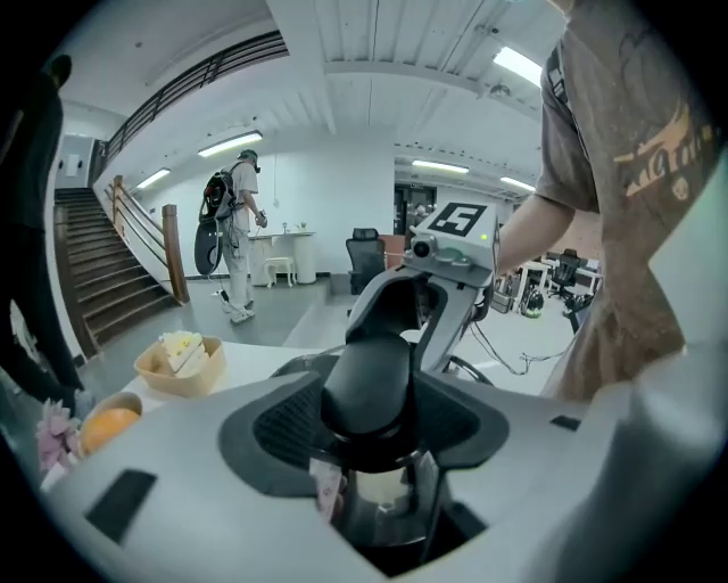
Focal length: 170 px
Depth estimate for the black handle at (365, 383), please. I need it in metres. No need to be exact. 0.10
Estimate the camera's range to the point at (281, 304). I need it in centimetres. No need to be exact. 177
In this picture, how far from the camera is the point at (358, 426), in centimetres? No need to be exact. 7
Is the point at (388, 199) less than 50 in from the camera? no
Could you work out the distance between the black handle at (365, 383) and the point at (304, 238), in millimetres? 2478
